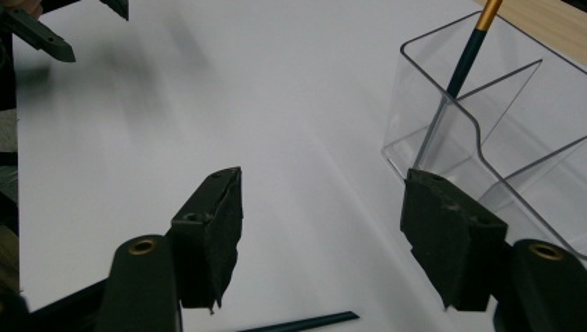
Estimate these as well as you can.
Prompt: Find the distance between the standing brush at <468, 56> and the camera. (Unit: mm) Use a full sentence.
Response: Along the camera's viewing axis, the standing brush at <468, 56> is 175 millimetres out.

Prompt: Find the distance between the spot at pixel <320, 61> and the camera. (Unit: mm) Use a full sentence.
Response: Along the camera's viewing axis, the spot at pixel <320, 61> is 315 millimetres out.

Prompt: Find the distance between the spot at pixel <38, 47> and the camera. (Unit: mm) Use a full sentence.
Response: Along the camera's viewing axis, the spot at pixel <38, 47> is 231 millimetres out.

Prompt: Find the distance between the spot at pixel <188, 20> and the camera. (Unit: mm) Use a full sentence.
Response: Along the camera's viewing axis, the spot at pixel <188, 20> is 389 millimetres out.

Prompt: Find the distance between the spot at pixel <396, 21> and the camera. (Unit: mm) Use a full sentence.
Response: Along the camera's viewing axis, the spot at pixel <396, 21> is 331 millimetres out.

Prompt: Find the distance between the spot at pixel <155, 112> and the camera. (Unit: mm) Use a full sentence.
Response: Along the camera's viewing axis, the spot at pixel <155, 112> is 312 millimetres out.

